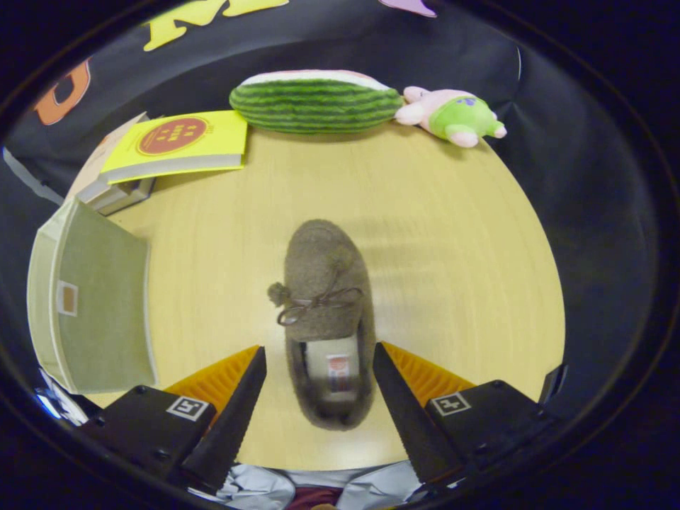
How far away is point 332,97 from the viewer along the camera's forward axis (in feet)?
0.865

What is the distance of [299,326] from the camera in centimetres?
16.6

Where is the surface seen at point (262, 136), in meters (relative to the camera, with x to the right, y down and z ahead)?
(-0.146, -0.274, 0.387)

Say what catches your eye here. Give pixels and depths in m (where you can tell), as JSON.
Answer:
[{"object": "yellow book", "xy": [178, 145], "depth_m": 0.281}, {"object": "storage box", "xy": [90, 304]}, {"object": "shoe", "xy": [328, 322], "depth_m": 0.167}]

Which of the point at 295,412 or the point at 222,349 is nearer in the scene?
the point at 295,412

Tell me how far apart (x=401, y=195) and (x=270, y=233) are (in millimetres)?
196

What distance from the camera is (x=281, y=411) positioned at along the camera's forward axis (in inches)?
8.19

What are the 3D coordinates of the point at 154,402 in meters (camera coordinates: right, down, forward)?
(-0.072, 0.067, 0.050)

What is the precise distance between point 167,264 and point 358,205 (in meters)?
0.304

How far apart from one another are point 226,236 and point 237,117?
0.298m

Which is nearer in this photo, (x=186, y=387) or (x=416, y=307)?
(x=186, y=387)

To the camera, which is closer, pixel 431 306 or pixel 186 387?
pixel 186 387

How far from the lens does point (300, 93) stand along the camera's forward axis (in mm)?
256

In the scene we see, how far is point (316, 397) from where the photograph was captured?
0.156m

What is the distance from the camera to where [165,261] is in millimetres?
285

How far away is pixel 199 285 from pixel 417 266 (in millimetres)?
288

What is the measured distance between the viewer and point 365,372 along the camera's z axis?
6.69 inches

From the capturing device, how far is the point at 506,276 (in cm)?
27.3
